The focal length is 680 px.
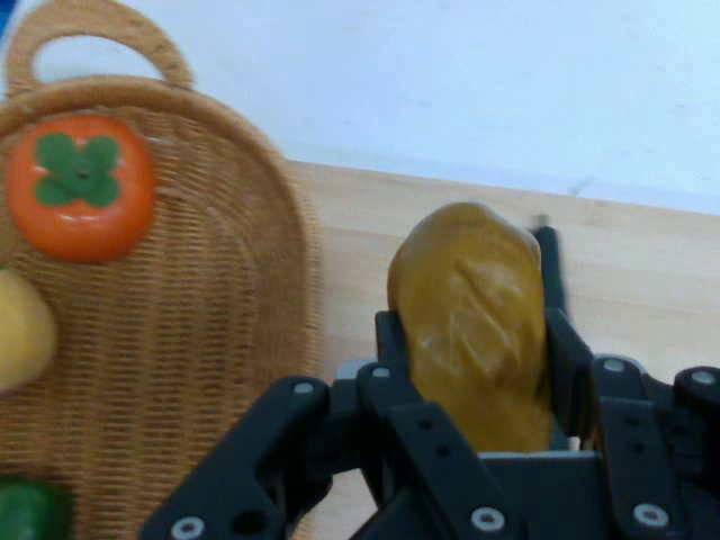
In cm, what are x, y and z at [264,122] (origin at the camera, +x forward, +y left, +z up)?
(49.2, 6.9, 10.6)

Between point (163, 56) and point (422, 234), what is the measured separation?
0.28 metres

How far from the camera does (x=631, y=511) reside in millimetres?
94

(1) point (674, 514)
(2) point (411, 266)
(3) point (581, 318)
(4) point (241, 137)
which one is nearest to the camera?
(1) point (674, 514)

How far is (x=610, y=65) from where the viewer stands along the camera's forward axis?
0.50 meters

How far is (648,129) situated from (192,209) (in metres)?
0.32

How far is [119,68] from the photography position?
1.622ft

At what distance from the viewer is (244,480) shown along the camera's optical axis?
0.11 m

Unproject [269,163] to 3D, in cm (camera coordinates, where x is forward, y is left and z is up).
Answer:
(39.1, 5.2, 6.1)

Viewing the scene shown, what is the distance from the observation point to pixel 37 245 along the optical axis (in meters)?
0.40

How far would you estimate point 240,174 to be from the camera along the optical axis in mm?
435

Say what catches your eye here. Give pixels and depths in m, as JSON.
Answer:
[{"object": "orange persimmon", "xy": [79, 186], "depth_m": 0.389}, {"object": "brownish-yellow potato", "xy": [473, 326], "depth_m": 0.175}]

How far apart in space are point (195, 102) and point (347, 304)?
15.5 centimetres

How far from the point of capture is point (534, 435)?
0.18 m

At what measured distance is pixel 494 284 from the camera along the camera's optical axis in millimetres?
178

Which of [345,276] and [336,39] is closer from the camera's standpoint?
[345,276]

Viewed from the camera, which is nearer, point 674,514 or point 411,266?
point 674,514

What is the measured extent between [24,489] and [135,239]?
150 millimetres
